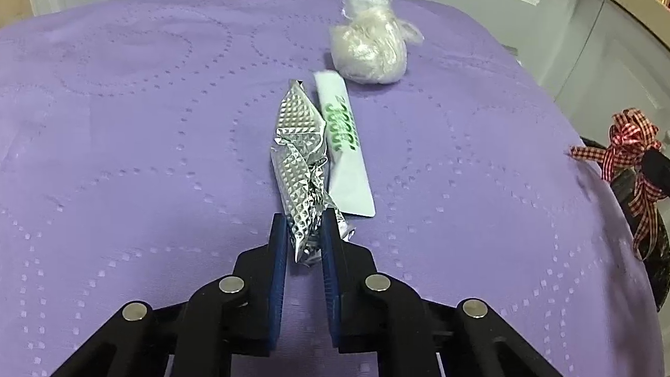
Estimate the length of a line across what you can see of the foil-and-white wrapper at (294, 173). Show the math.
Actual size ≈ 2.2 cm
Edge pixels: (275, 176), (325, 169)
Apparent size = sqrt((325 - 275)^2 + (176 - 169)^2) = 50 px
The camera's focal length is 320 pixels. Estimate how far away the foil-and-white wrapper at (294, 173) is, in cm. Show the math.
Depth = focal length * actual size / apparent size = 320 * 2.2 / 50 = 14.1 cm
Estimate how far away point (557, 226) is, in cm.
14.0
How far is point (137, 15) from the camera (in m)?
0.28
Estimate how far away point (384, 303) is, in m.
0.07
